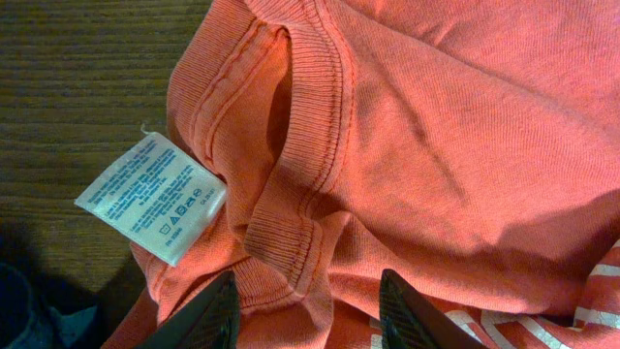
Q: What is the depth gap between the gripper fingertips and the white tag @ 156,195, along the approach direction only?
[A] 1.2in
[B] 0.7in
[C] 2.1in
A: B
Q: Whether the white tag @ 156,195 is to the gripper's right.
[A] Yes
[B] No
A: B
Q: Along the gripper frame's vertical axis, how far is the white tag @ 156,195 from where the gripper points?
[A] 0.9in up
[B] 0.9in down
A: A
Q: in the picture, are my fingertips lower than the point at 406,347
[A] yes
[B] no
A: B
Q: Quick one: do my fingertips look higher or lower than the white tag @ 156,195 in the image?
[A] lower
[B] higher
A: A
